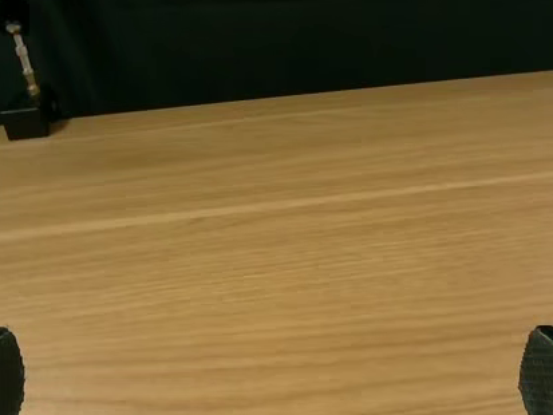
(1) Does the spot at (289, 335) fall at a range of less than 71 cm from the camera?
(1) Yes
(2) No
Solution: (1)
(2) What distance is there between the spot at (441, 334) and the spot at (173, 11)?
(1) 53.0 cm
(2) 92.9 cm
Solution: (1)
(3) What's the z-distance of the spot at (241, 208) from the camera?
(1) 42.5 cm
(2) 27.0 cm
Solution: (1)
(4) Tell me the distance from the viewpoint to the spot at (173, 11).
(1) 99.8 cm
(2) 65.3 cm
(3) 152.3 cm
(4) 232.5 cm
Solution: (2)
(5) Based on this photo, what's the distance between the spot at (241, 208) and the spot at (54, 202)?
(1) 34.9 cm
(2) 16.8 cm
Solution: (2)
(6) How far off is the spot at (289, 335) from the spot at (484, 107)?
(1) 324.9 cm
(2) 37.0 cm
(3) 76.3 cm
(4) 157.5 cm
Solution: (2)
